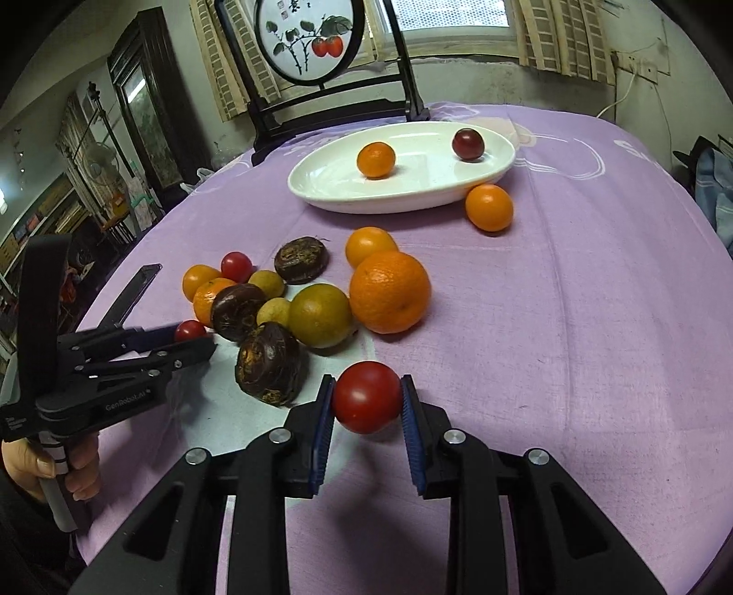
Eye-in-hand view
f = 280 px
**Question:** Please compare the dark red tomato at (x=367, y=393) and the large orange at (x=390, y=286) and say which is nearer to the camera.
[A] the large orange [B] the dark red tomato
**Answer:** B

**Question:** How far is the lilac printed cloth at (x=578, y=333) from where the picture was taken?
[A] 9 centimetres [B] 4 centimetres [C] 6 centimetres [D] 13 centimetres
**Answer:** D

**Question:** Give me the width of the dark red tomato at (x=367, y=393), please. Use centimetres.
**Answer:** 3 centimetres.

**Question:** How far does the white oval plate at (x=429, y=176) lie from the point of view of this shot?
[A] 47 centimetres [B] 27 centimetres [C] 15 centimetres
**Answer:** B

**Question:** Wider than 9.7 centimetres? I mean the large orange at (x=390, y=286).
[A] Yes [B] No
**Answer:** B

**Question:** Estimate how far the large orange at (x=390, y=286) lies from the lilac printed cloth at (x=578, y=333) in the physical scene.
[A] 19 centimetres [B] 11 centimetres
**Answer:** B

